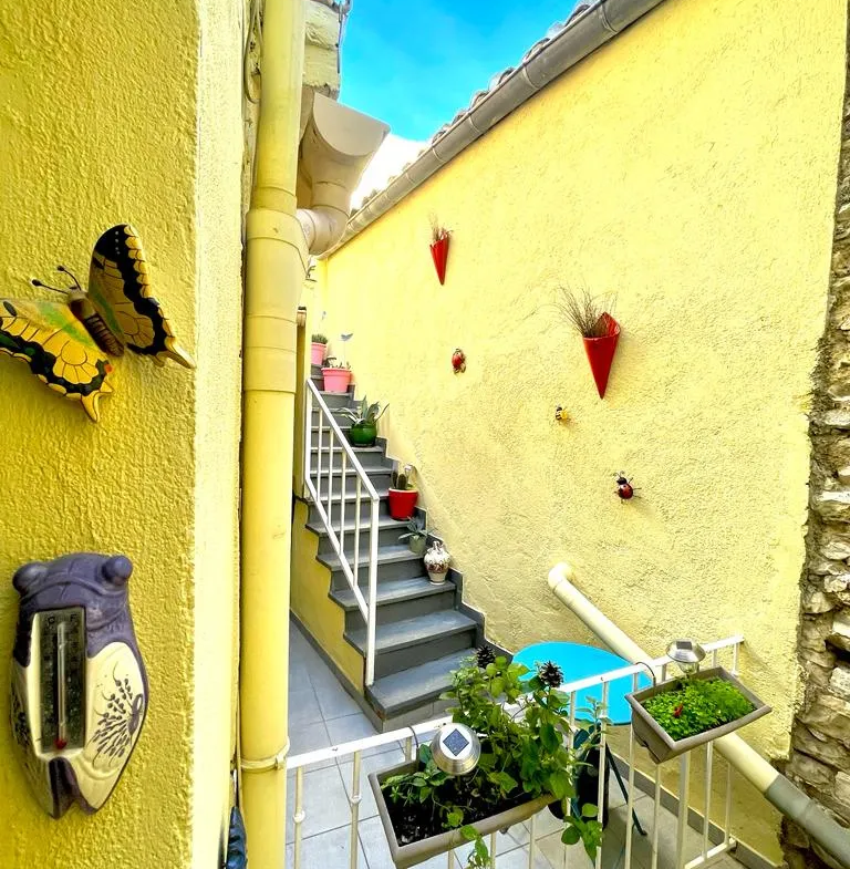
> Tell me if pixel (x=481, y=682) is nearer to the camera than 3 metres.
Yes
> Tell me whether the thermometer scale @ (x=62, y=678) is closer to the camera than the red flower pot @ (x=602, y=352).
Yes
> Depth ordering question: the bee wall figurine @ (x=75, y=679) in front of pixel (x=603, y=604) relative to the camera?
Yes
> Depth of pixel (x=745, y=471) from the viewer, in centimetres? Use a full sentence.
The distance between the lens and pixel (x=745, y=471) is 154.6 centimetres.
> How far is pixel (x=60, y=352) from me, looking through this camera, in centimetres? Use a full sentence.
Pixel (x=60, y=352) is at a depth of 54.2 centimetres.
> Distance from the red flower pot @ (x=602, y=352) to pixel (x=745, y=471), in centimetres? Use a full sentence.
The distance separating pixel (x=745, y=471) and the red flower pot @ (x=602, y=352) is roughly 62.7 centimetres.
